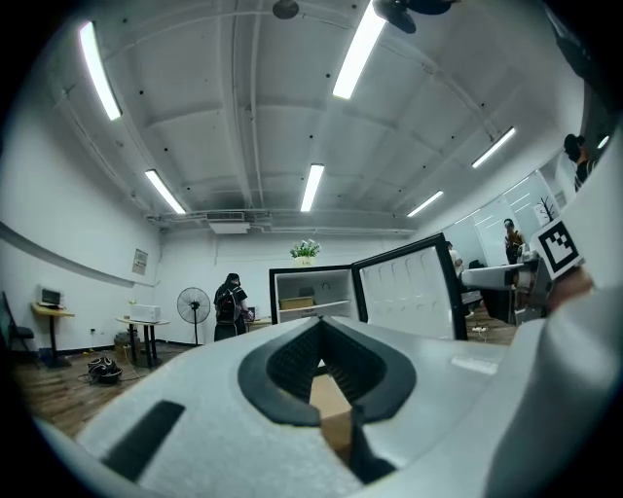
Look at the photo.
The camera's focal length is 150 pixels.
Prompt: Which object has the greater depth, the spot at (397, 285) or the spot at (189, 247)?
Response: spot at (189, 247)

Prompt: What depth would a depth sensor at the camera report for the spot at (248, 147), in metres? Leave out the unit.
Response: 2.1

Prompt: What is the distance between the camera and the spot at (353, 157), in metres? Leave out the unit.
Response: 2.8

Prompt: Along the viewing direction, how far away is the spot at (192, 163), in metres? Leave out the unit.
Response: 2.0

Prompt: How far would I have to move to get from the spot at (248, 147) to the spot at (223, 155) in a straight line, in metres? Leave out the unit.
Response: 0.5

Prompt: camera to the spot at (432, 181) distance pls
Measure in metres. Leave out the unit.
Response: 3.5

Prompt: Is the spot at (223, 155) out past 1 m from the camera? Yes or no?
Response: yes

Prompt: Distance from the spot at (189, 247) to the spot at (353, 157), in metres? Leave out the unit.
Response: 4.6

